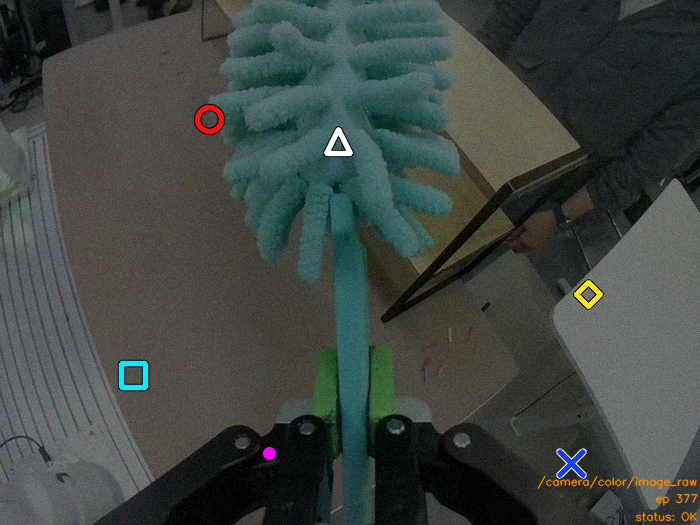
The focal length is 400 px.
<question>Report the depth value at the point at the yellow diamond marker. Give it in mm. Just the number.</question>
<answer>771</answer>
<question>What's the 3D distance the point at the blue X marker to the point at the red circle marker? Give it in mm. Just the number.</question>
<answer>1888</answer>
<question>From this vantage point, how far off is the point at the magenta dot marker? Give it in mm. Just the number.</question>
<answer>96</answer>
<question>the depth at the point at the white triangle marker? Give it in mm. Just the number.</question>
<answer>119</answer>
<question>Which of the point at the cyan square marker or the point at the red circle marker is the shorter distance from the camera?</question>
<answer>point at the cyan square marker</answer>
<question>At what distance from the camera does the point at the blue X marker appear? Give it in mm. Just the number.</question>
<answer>1450</answer>
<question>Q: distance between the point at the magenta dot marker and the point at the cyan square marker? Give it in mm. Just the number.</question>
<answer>511</answer>
